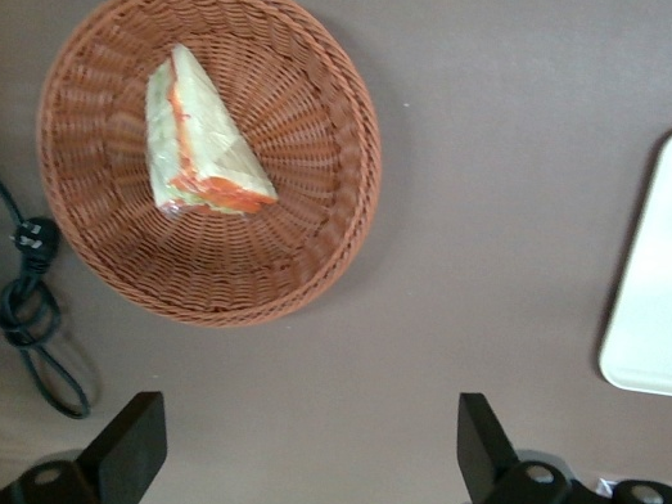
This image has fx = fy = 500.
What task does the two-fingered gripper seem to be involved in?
It seems to be putting a wrapped sandwich into a basket or taking it out.
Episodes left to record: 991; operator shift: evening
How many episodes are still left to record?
There are 991 episodes left to record.
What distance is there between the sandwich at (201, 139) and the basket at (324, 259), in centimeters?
14.7 centimetres.
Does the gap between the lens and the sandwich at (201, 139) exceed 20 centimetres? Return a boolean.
True
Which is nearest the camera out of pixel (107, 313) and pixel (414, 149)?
Pixel (414, 149).
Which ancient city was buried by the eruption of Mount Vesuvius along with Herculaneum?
Pompeii
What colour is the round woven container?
The woven container is reddish brown.
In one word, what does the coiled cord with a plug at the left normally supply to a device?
Electricity
